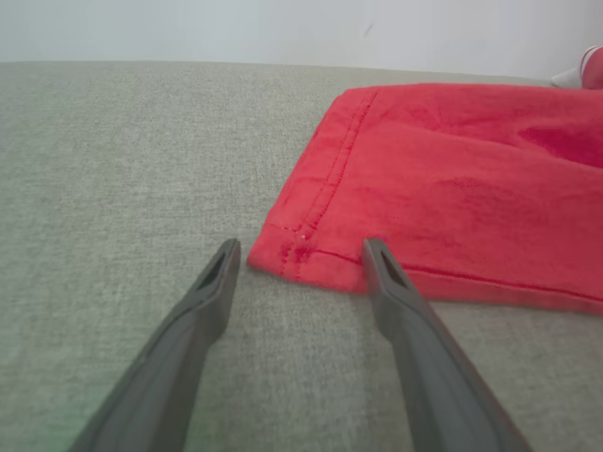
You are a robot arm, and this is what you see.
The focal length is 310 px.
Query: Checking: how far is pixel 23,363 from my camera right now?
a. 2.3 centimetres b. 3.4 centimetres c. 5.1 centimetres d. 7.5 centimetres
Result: d
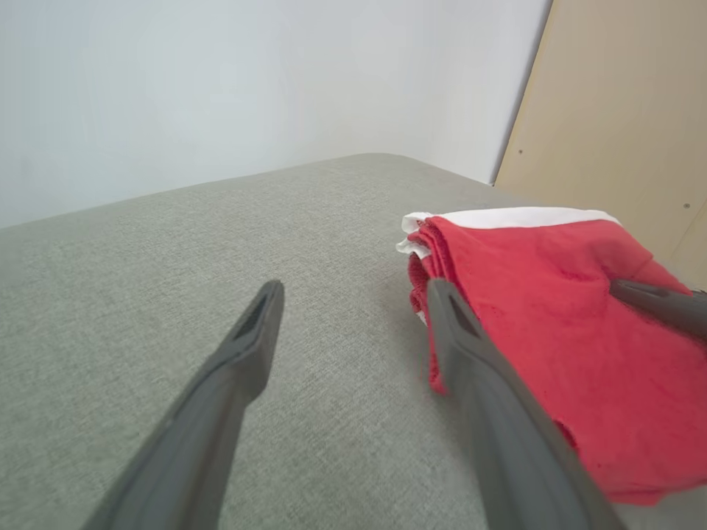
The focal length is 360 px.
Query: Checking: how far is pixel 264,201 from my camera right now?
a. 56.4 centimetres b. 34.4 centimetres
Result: b
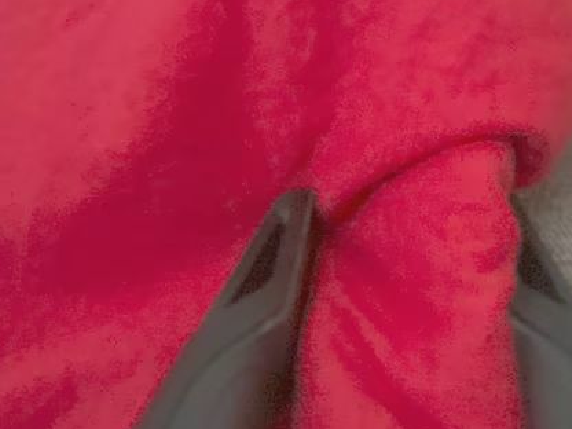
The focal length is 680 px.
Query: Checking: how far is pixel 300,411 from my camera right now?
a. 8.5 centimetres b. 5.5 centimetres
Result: a
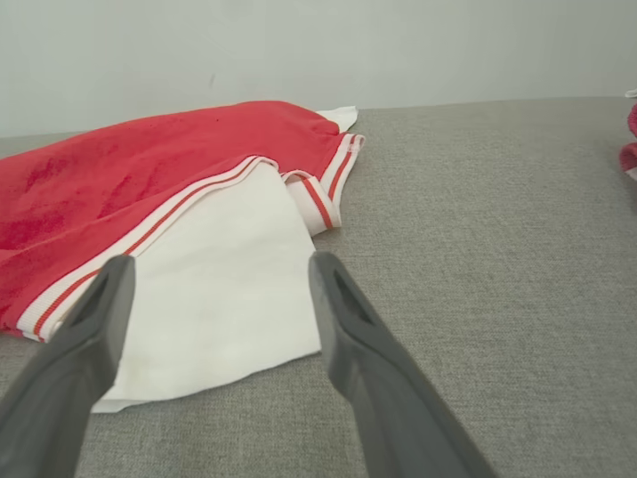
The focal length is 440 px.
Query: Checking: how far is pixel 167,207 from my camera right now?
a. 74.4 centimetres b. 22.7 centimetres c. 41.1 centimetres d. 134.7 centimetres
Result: b
